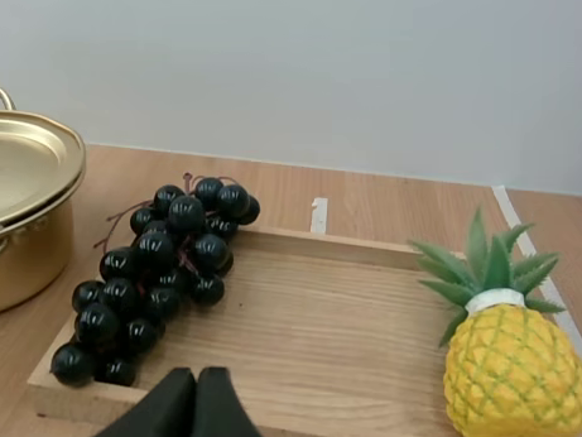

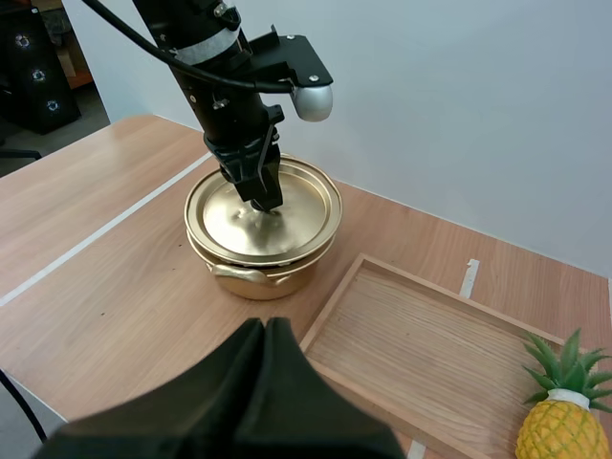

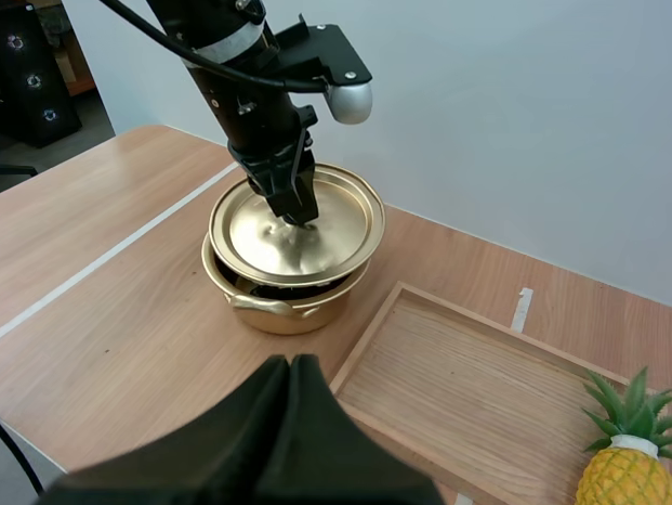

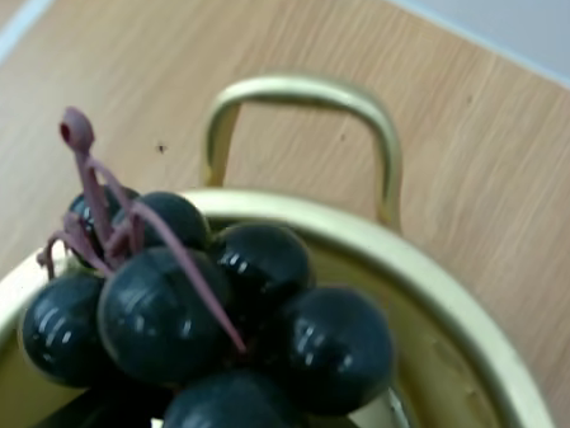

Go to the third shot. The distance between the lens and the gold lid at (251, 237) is 39.2 centimeters.
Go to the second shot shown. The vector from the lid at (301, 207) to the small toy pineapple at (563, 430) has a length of 30.6 centimeters.
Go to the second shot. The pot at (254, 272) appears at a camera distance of 33.6 centimeters.
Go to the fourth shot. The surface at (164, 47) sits 23.7 centimeters from the camera.
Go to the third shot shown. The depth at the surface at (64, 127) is 199.1 centimeters.
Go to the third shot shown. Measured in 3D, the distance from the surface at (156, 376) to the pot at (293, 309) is 14.8 centimeters.
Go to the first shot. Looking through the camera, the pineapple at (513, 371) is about 20.5 centimeters away.
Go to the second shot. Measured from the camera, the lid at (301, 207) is 42.6 centimeters away.
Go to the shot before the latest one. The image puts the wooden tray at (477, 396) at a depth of 37.1 centimeters.
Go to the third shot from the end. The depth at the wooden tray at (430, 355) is 37.4 centimeters.
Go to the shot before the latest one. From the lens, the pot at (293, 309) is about 35.3 centimeters away.
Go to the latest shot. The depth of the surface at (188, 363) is 7.9 centimeters.
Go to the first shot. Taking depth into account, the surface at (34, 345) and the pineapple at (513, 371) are 25.0 centimeters apart.
